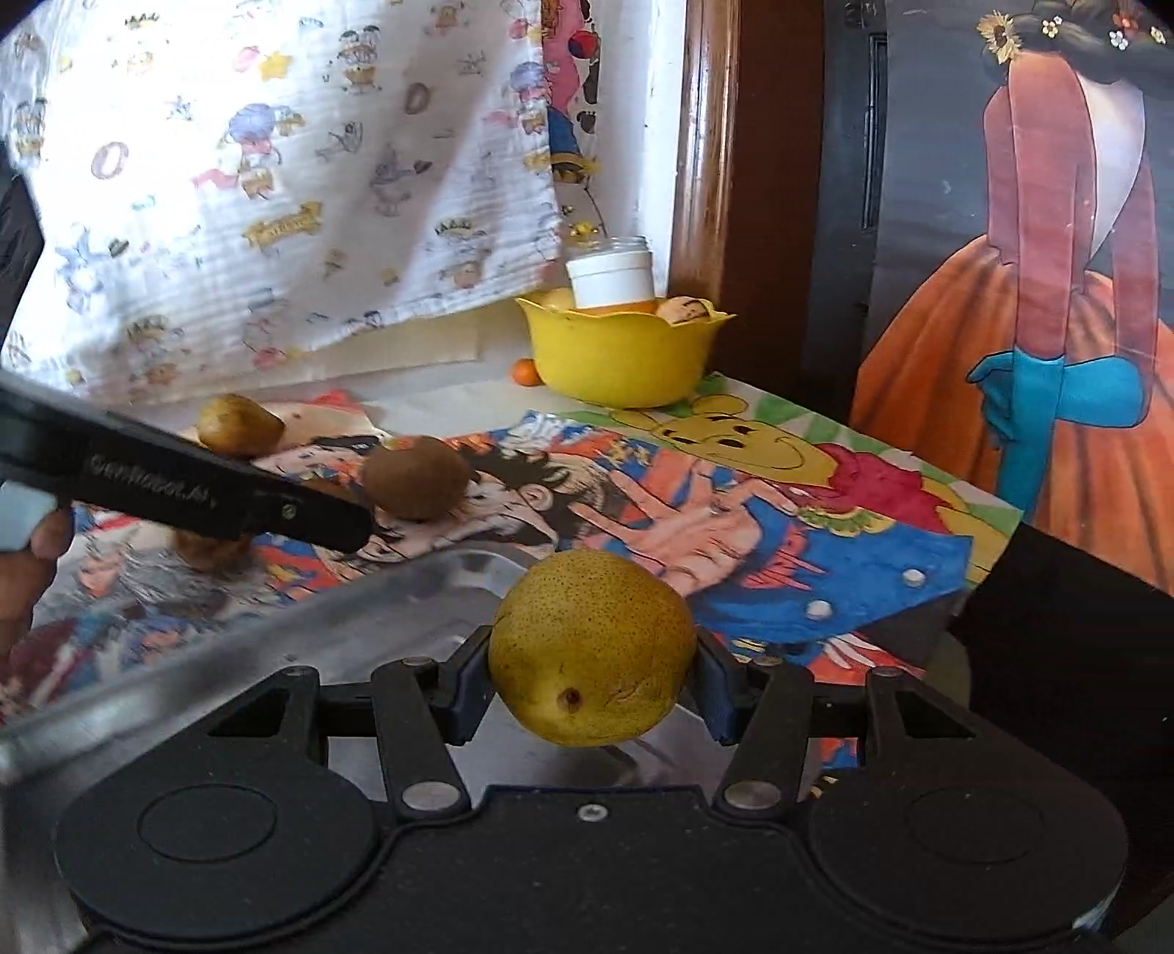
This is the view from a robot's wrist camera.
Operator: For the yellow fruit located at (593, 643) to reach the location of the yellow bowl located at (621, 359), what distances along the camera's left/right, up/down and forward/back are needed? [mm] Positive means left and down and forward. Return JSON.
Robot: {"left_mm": -26, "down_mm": -160, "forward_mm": 370}
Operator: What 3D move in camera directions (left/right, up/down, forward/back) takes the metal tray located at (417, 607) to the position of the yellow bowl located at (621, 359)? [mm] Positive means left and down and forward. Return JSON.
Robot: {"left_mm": -108, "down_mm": -180, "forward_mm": 234}
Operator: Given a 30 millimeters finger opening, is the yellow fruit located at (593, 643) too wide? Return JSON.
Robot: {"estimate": true}
